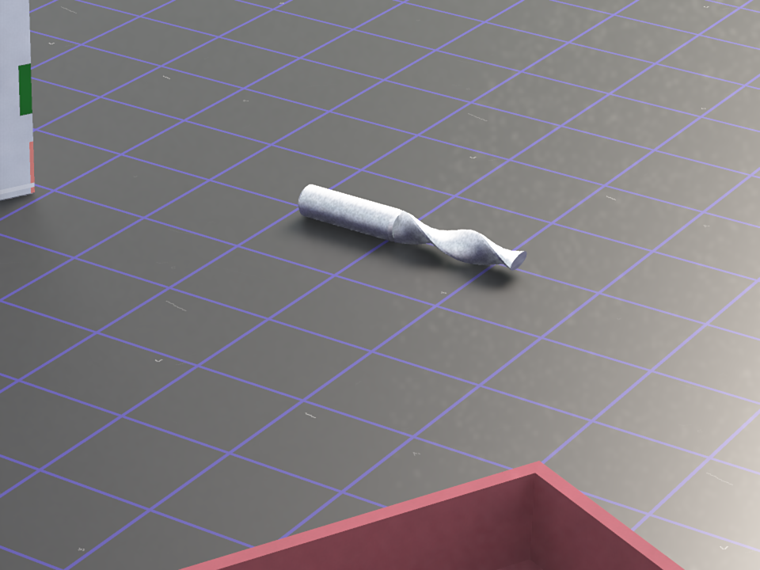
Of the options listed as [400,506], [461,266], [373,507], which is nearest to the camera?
[400,506]

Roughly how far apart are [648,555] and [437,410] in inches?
5.98

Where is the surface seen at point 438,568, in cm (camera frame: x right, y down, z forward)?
(1.7, 8.1, 78.7)

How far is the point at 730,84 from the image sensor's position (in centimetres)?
115.3

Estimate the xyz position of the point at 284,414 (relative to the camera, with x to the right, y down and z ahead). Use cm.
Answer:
(-3.1, 4.2, 88.6)

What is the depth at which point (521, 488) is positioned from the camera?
2.599 feet

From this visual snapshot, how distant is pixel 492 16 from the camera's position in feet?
3.996

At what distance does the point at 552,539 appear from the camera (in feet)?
2.601

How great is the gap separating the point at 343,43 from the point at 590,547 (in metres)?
0.451

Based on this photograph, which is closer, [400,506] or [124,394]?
[400,506]

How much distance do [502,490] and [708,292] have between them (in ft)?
0.693

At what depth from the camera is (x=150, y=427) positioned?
0.876 m

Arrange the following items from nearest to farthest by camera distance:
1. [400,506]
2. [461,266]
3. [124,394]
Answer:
[400,506] < [124,394] < [461,266]

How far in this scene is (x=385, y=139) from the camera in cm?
109.0

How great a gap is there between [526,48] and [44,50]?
206 millimetres

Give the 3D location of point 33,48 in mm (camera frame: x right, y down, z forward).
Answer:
(-147, -100, 1167)

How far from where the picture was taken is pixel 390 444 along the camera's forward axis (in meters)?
0.870

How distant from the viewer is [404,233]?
1000 mm

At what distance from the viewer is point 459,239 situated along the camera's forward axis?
0.989m

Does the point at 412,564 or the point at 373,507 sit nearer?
the point at 412,564

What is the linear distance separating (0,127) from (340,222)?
0.130 metres
